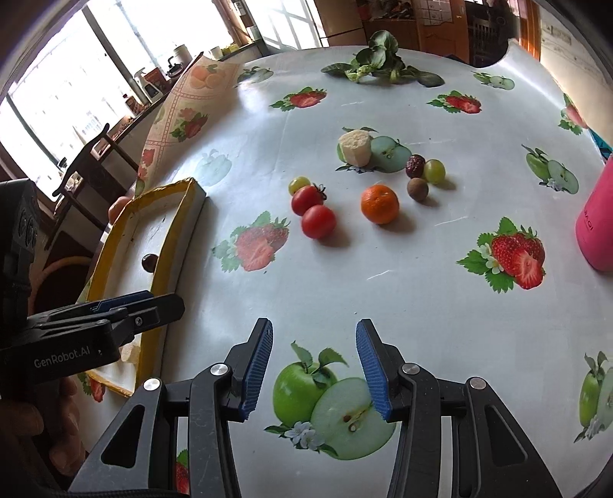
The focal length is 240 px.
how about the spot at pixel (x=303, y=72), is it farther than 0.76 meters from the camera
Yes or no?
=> No
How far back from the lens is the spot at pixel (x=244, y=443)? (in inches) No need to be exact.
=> The range from the camera to the spot at pixel (x=244, y=443) is 5 inches.
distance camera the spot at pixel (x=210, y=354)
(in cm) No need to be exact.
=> Seen from the camera, the spot at pixel (x=210, y=354) lies at a depth of 19 centimeters.
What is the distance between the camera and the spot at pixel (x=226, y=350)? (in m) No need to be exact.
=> The estimated depth of the spot at pixel (x=226, y=350) from the camera is 0.19 meters.
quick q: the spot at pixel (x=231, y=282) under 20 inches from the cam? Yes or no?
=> Yes
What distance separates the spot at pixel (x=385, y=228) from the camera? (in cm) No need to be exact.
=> In this image, the depth of the spot at pixel (x=385, y=228) is roughly 21 centimeters.
